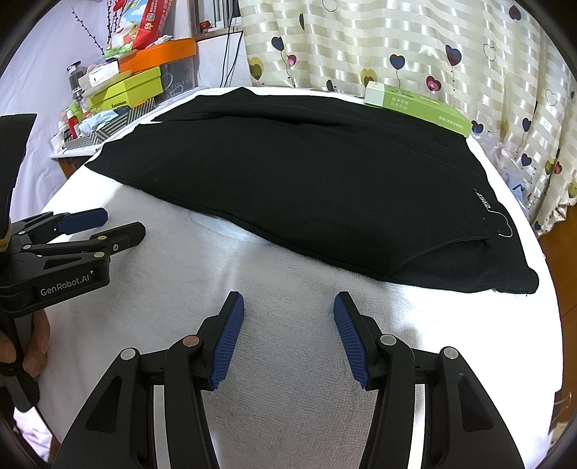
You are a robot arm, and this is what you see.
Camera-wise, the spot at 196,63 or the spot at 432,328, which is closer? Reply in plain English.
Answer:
Weighing the spot at 196,63 against the spot at 432,328 for camera distance, the nearer is the spot at 432,328.
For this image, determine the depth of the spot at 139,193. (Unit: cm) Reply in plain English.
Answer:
Looking through the camera, the spot at 139,193 is about 19.3 centimetres away.
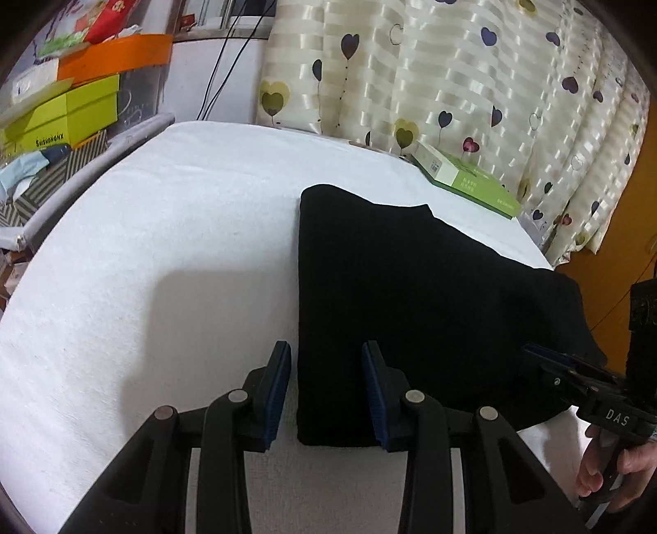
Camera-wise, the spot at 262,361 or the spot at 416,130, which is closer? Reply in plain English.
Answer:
Weighing the spot at 262,361 against the spot at 416,130 for camera distance, the nearer is the spot at 262,361.
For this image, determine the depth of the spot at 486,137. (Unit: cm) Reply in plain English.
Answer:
Looking through the camera, the spot at 486,137 is about 46.9 centimetres away.
